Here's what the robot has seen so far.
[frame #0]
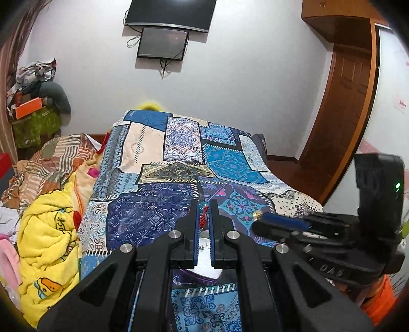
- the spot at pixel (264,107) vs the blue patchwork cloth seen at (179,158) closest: blue patchwork cloth seen at (179,158)
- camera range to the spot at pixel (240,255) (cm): 6.5
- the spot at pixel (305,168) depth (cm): 191.2
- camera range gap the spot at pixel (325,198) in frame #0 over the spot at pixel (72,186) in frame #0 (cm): 65.7
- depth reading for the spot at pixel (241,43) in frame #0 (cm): 114.1
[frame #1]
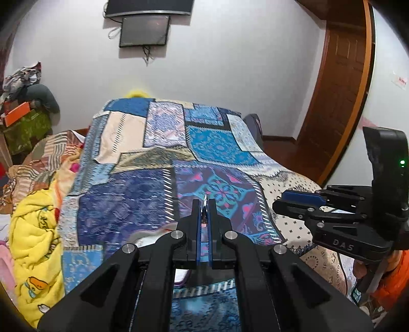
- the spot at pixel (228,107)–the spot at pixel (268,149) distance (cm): 70.7
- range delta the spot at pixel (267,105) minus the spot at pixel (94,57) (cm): 80.6
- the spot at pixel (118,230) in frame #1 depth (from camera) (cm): 21.7
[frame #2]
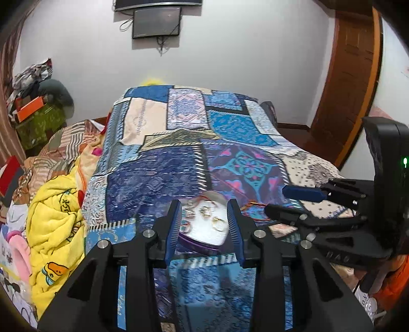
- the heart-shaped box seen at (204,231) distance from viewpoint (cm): 20.4
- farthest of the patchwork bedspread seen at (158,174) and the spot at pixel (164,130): spot at pixel (164,130)
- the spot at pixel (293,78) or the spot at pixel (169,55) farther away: spot at pixel (293,78)
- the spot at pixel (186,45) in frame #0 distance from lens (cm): 107.2
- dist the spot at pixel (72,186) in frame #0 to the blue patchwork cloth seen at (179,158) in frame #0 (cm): 42.1
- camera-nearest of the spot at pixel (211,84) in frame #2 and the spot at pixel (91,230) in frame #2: spot at pixel (91,230) in frame #2
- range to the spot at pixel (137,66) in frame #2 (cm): 108.0
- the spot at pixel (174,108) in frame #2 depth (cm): 64.9
